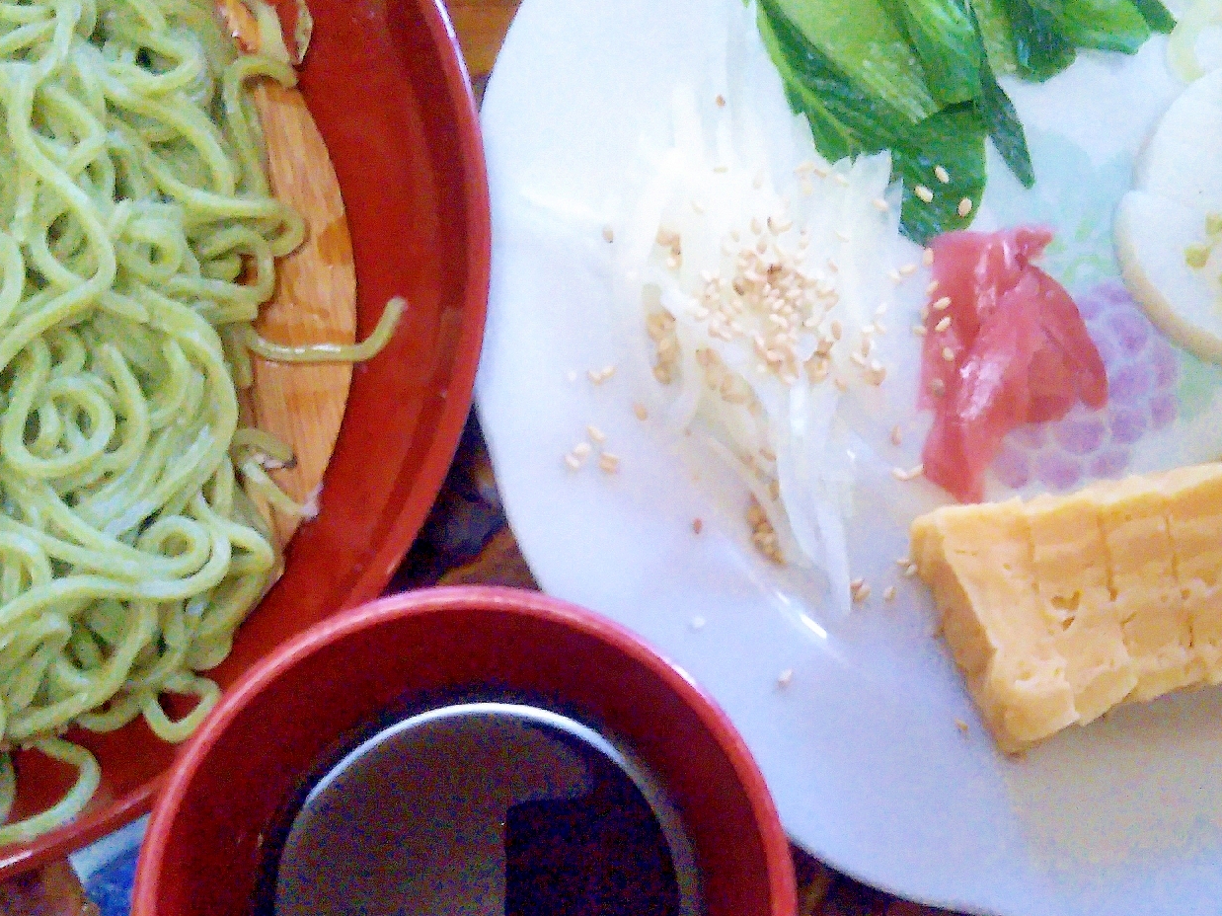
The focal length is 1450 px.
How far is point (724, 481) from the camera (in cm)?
24.5
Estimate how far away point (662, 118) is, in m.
0.246
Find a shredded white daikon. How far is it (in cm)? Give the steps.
Location: (760, 304)
Edge pixels: (736, 43), (839, 607)
Apparent span = √((839 − 736)² + (607 − 43)²) = 573 px
Real span ≈ 9.7 cm
Distance = focal length × real span / apparent span = 1450 × 9.7 / 573 = 24.5 cm
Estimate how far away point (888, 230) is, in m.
0.256
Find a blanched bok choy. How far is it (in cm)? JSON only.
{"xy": [849, 55], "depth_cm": 25.4}
